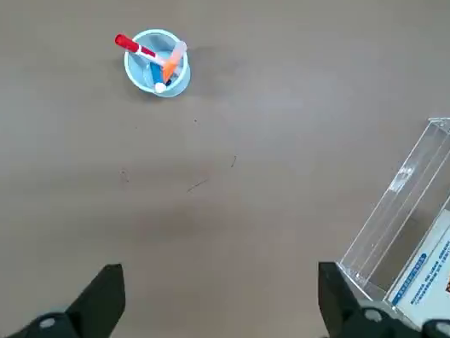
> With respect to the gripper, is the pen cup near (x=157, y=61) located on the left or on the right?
The pen cup near (x=157, y=61)? left.
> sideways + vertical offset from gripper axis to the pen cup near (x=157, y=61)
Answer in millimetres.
The gripper should go 121 mm to the left and 145 mm up.
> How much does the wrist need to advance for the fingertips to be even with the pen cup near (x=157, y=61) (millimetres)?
358 mm.
